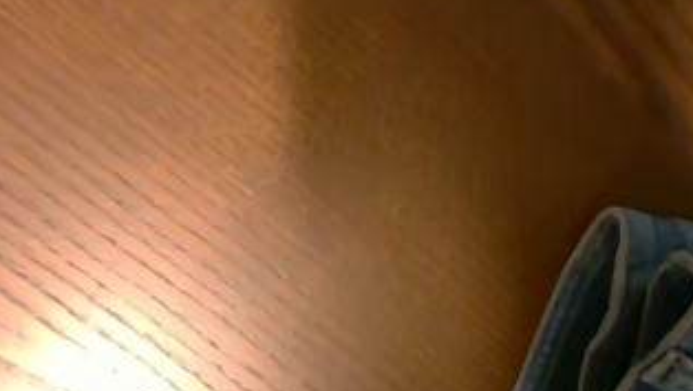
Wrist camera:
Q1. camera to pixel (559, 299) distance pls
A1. 236 millimetres

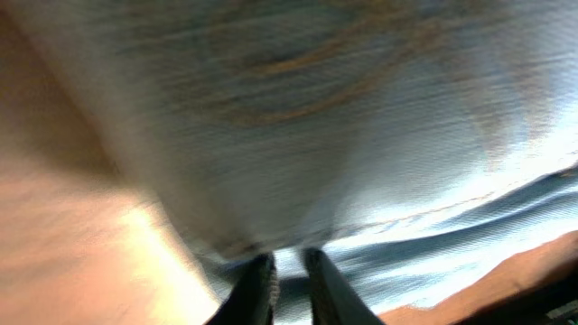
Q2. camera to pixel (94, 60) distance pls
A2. 61 millimetres

